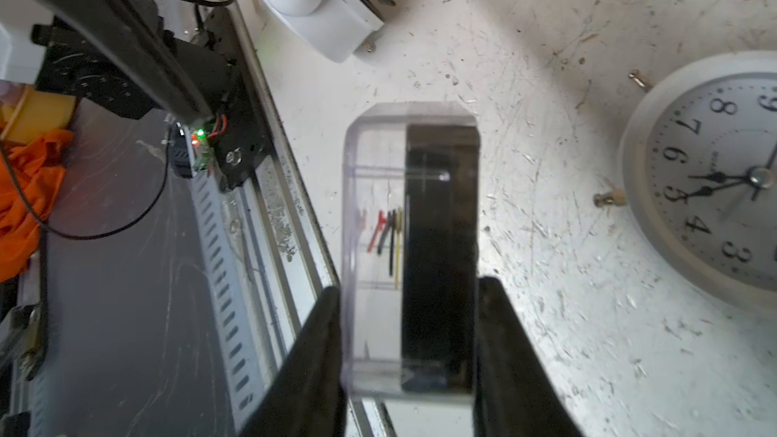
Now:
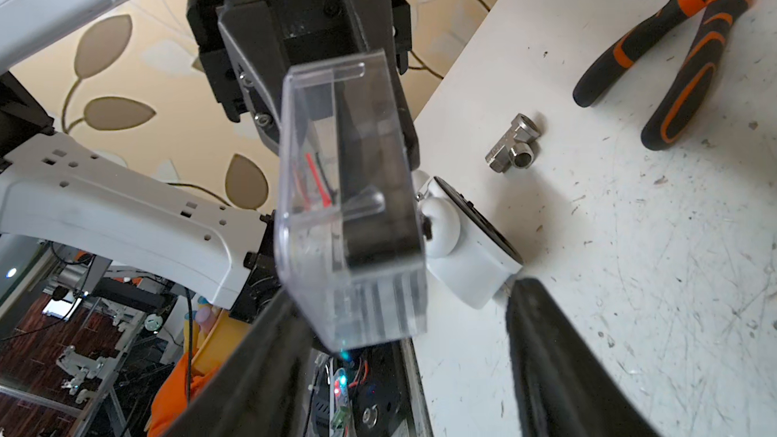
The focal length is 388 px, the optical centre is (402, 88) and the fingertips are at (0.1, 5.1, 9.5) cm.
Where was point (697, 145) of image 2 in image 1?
out of view
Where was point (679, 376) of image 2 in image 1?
[503, 100]
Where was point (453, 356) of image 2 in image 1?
[313, 103]
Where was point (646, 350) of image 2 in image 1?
[482, 85]
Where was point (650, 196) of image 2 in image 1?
out of view
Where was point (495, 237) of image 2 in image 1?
out of view
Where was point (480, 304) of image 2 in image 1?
[342, 59]
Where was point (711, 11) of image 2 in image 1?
out of view
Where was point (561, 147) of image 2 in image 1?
out of view
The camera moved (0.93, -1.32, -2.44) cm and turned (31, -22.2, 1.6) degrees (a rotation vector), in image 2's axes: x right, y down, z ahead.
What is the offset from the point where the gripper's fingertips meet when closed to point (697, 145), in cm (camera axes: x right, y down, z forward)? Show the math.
Match in image 1: out of view, so can't triangulate
Estimated depth ~ 22.3 cm
Right of the camera ~ 17.0 cm
Down from the camera ~ 3.1 cm
Offset = (right, down, depth) - fingertips = (17.0, 3.1, 22.3) - (0.1, 5.1, 9.5) = (16.9, -2.0, 12.8) cm
Between the fingers? no
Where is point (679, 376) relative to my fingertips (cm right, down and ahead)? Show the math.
Match in image 1: (503, 100)
Lens distortion: small
Without the rotation = (503, 100) rotated by (-31, 22.2, -1.6) degrees = (748, 368)
Disparity in x = 748 - 679 = 69 px
Pixels from centre = 748 - 402 = 346 px
Depth = (focal length * move right - pixels from centre * move ahead) / disparity = (388 * 0.93 - 346 * (-2.44)) / 69 = (360.84 - (-844.24)) / 69 = 1205.08 / 69 = 17.5 cm
Right of the camera ~ 12.5 cm
Down from the camera ~ 12.2 cm
Offset = (right, down, depth) - fingertips = (12.5, 12.2, 17.5) - (0.1, 5.1, 9.5) = (12.4, 7.1, 8.0) cm
Between the fingers? no
